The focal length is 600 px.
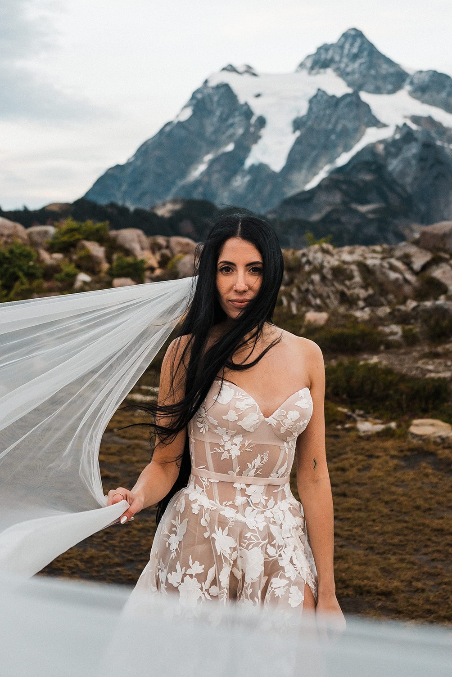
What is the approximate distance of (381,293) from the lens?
14.8m

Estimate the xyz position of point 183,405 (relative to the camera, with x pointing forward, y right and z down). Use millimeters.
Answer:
(1860, -134, 210)

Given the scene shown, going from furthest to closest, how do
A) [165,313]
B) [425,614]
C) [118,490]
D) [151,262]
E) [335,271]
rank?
[151,262]
[335,271]
[425,614]
[165,313]
[118,490]

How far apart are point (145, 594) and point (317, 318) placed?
1230 cm

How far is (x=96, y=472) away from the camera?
2069mm

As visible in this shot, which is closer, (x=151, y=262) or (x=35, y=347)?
(x=35, y=347)

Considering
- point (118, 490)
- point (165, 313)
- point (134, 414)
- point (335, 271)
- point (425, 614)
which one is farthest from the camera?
point (335, 271)

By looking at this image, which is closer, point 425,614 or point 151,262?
point 425,614

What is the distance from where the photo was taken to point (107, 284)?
58.8ft

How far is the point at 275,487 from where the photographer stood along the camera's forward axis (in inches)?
75.5

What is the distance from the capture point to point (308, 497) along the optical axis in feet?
6.43

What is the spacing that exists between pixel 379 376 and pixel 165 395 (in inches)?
292

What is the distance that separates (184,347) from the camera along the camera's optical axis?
198cm

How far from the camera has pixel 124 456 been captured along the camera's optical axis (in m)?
6.66

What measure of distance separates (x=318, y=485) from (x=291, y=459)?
126mm

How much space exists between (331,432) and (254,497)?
6026 mm

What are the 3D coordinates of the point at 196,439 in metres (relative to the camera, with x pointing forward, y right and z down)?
(1.94, -0.10, 0.33)

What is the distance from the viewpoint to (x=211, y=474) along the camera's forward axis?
1.90 metres

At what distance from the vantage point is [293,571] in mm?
1806

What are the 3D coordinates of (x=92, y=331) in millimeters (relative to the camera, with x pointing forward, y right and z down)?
(2193, -492, -27)

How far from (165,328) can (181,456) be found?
1.77 feet

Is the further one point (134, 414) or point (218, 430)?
point (134, 414)

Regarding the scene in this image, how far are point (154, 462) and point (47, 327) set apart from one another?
2.04 ft
